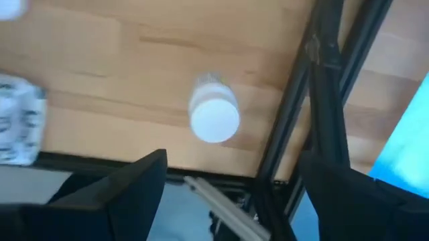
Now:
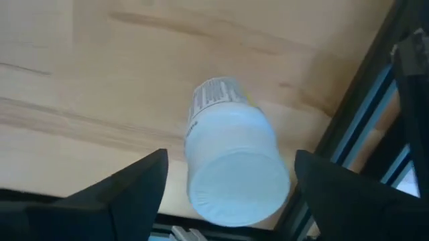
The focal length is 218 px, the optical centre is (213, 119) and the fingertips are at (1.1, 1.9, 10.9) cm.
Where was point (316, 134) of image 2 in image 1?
[275, 103]
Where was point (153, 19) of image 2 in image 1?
[167, 39]
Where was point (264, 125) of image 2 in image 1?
[230, 95]
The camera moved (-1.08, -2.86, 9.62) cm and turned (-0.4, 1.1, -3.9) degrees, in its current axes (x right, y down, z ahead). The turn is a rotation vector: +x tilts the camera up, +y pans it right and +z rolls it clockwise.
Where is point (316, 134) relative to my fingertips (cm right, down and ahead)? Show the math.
Match in image 1: (275, 103)
Lens distortion: small
Without the rotation = (275, 103) rotated by (0.4, -1.1, 3.9) degrees = (272, 106)
Parallax in x = 272 - 316 = -44 px
Pixels from centre = 272 - 213 = 59 px
Depth = (focal length · move right - pixels from centre · move ahead) / parallax = (218 · (-1.08) - 59 · 9.62) / (-44) = (-235.44 - 567.58) / (-44) = -803.02 / (-44) = 18.3 cm
Right of the camera = (x - centre x) · depth / focal length = (316 - 213) · 18.3 / 218 = 8.6 cm
Down from the camera = (y - centre y) · depth / focal length = (134 - 119) · 18.3 / 218 = 1.3 cm
Offset = (right, down, depth) - fingertips = (8.6, 1.3, 18.3) - (1.1, 1.9, 10.9) = (7.5, -0.6, 7.4) cm
Would closing now pinch that exact spot? no
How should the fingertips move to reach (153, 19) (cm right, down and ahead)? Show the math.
Match in image 1: (167, 39)
Lens distortion: small
Without the rotation = (167, 39) rotated by (0.4, -1.1, 3.9) degrees = (168, 34)
Parallax in x = 168 - 153 = 15 px
Pixels from centre = 168 - 213 = -45 px
Depth = (focal length · move right - pixels from centre · move ahead) / parallax = (218 · (-1.08) - (-45) · 9.62) / 15 = (-235.44 - (-432.9)) / 15 = 197.46 / 15 = 13.2 cm
Right of the camera = (x - centre x) · depth / focal length = (153 - 213) · 13.2 / 218 = -3.6 cm
Down from the camera = (y - centre y) · depth / focal length = (19 - 119) · 13.2 / 218 = -6.1 cm
Offset = (right, down, depth) - fingertips = (-3.6, -6.1, 13.2) - (1.1, 1.9, 10.9) = (-4.7, -8.0, 2.3) cm
Would closing now pinch that exact spot? no
